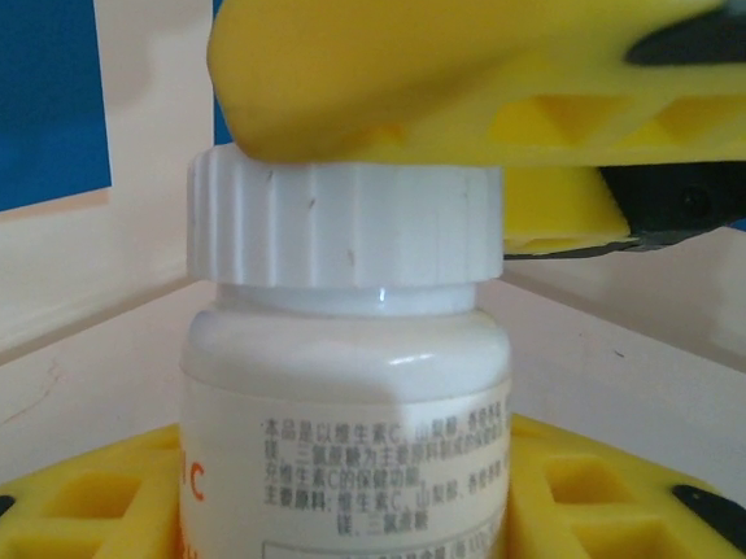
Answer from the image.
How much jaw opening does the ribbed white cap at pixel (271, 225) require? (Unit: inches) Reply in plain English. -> A gripper closing on the ribbed white cap at pixel (271, 225) needs an opening of about 0.5 in.
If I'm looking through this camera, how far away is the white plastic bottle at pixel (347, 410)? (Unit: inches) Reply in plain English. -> The range from the camera to the white plastic bottle at pixel (347, 410) is 2.0 in.
